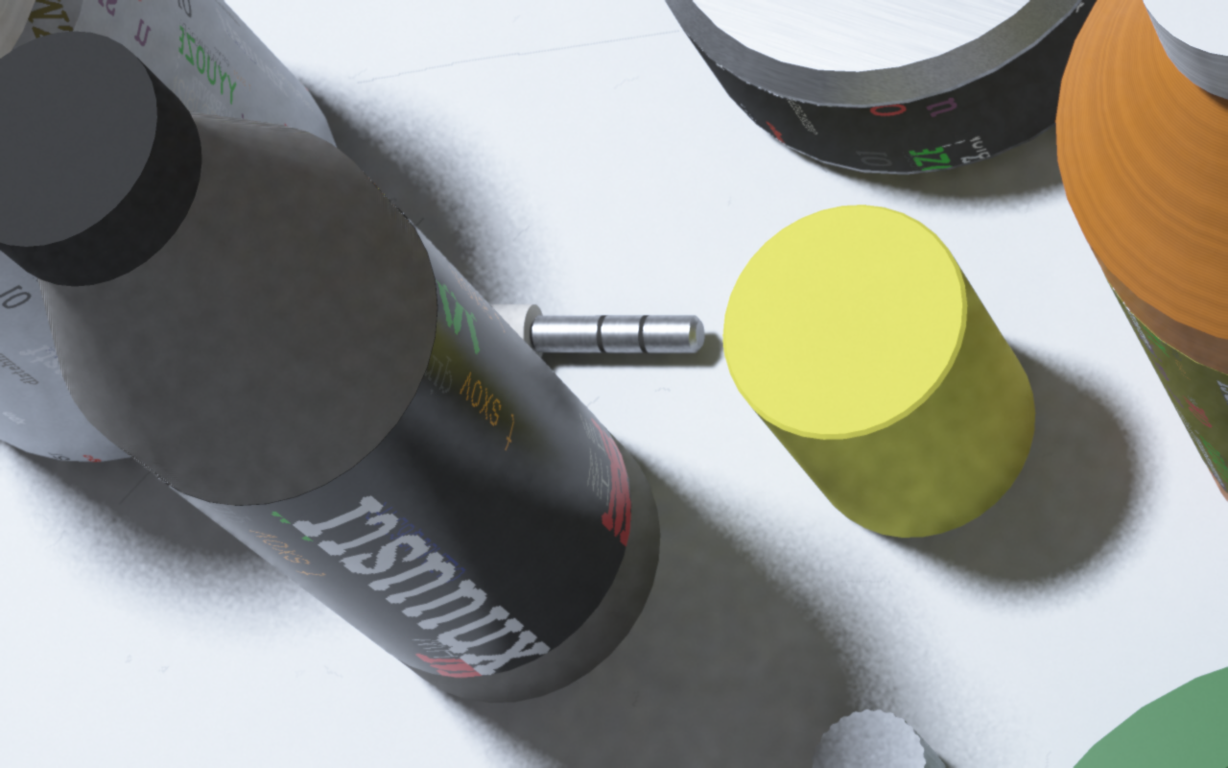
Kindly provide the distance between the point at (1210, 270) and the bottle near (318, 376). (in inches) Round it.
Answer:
5 in.
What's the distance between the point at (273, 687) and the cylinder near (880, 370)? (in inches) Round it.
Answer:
5 in.
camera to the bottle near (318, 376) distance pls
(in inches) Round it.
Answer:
19 in.
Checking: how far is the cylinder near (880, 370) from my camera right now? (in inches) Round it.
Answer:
21 in.
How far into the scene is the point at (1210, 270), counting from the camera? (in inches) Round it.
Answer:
17 in.
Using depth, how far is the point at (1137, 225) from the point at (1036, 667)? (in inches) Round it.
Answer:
5 in.
